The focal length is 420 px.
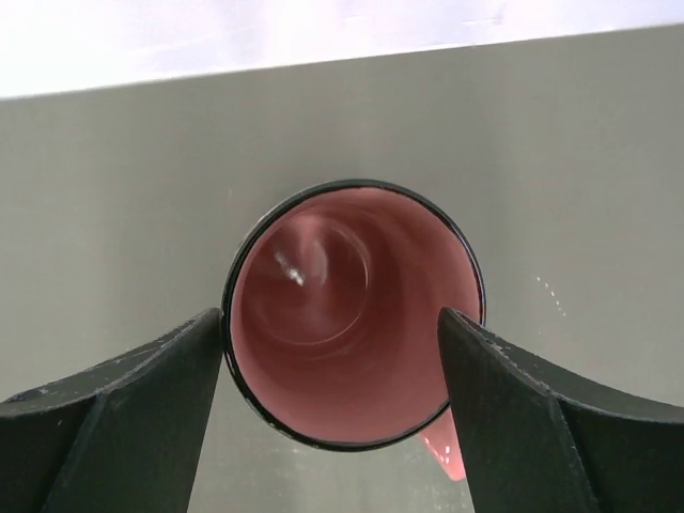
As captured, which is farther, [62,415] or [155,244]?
[155,244]

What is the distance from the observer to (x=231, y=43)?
0.800ft

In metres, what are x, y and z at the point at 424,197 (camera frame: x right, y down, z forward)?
(0.050, -0.038, 0.254)

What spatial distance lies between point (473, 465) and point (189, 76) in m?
0.258

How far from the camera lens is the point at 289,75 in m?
0.258

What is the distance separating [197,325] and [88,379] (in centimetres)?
4.0

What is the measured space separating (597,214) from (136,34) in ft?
0.965

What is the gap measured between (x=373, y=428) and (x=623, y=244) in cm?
20.7

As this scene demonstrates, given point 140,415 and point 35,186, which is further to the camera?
point 35,186

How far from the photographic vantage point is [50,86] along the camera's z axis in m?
0.253

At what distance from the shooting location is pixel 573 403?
2.76 inches

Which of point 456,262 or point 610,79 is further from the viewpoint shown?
point 610,79

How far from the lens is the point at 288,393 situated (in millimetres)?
168

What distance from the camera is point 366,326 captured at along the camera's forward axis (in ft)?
0.723

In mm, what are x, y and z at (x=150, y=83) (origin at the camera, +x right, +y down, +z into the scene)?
(-119, -109, 256)

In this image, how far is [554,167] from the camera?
0.844ft

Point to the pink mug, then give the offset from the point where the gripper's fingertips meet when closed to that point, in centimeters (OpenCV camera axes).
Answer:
(353, 310), offset (1.0, 0.8, 8.3)

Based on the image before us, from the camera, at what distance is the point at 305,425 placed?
14.0cm
